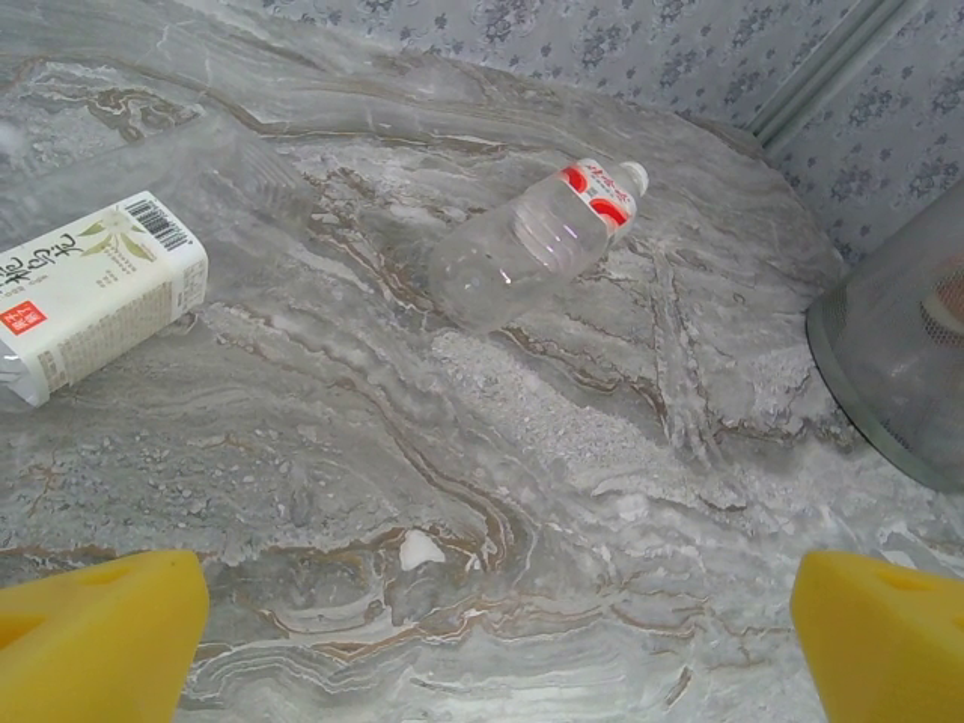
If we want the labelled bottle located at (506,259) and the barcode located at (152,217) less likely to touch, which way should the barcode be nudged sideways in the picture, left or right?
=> left
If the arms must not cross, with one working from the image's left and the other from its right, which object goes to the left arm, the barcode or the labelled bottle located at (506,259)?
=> the barcode
